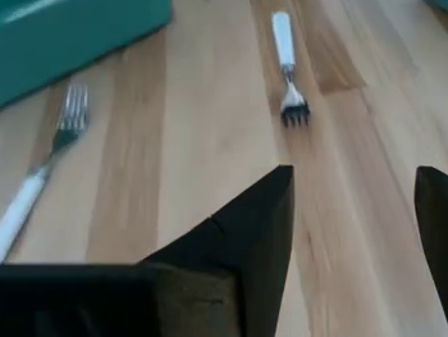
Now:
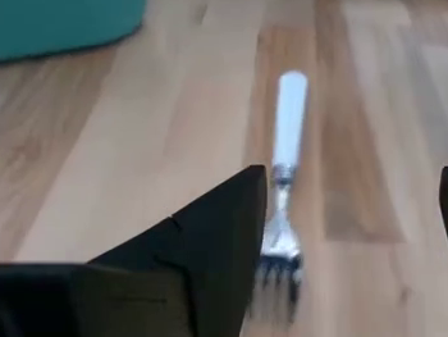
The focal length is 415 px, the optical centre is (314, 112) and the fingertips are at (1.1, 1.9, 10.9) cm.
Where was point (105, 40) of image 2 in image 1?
[155, 27]
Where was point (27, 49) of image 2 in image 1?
[112, 45]
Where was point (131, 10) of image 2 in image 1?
[166, 3]
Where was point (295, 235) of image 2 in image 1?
[302, 96]
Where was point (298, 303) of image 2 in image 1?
[312, 125]
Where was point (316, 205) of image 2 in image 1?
[312, 80]
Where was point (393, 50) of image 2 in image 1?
out of view
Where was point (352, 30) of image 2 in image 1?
out of view
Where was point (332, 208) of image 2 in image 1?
[321, 80]
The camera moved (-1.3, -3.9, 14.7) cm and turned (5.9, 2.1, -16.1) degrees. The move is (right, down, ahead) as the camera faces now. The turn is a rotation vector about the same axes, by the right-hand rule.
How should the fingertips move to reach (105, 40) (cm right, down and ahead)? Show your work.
In image 1: (155, 27)
Lens distortion: small
Without the rotation = (155, 27) rotated by (-5.9, -2.1, 16.1) degrees = (165, 27)
Disparity in x = 165 - 105 = 60 px
Pixels from centre = 165 - 314 = -149 px
Depth = (focal length · move right - pixels from centre · move ahead) / disparity = (415 · (-1.3) - (-149) · 14.7) / 60 = (-539.5 - (-2190.3)) / 60 = 1650.8 / 60 = 27.5 cm
Right of the camera ≈ -14.0 cm
Down from the camera ≈ -4.8 cm
Offset = (right, down, depth) - fingertips = (-14.0, -4.8, 27.5) - (1.1, 1.9, 10.9) = (-15.1, -6.7, 16.6) cm
Between the fingers? no
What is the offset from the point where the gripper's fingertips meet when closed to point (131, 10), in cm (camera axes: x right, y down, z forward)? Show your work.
In image 1: (166, 3)
Lens distortion: small
Without the rotation = (166, 3) rotated by (-5.9, -2.1, 16.1) degrees = (183, 8)
Disparity in x = 183 - 131 = 52 px
Pixels from centre = 183 - 314 = -131 px
Depth = (focal length · move right - pixels from centre · move ahead) / disparity = (415 · (-1.3) - (-131) · 14.7) / 52 = (-539.5 - (-1925.7)) / 52 = 1386.2 / 52 = 26.7 cm
Right of the camera = (x - centre x) · depth / focal length = (131 - 314) · 26.7 / 415 = -11.8 cm
Down from the camera = (y - centre y) · depth / focal length = (10 - 112) · 26.7 / 415 = -6.6 cm
Offset = (right, down, depth) - fingertips = (-11.8, -6.6, 26.7) - (1.1, 1.9, 10.9) = (-12.9, -8.5, 15.8) cm
Between the fingers? no
